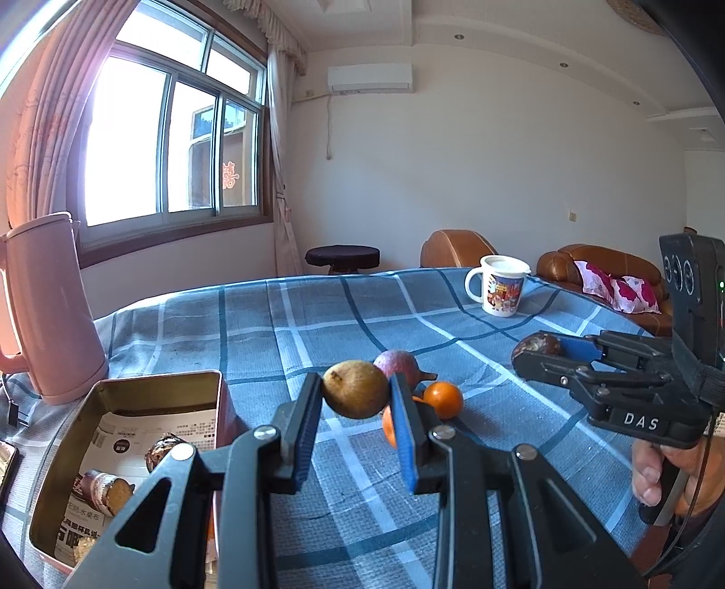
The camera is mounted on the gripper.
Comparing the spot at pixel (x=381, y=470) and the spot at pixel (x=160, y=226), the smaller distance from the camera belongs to the spot at pixel (x=381, y=470).
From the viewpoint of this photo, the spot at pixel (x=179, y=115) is 1068 mm away.
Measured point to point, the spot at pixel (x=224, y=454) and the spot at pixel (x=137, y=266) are 1309 mm apart.
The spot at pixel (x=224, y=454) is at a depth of 70 mm.
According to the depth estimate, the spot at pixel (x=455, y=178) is 2191 mm from the camera.
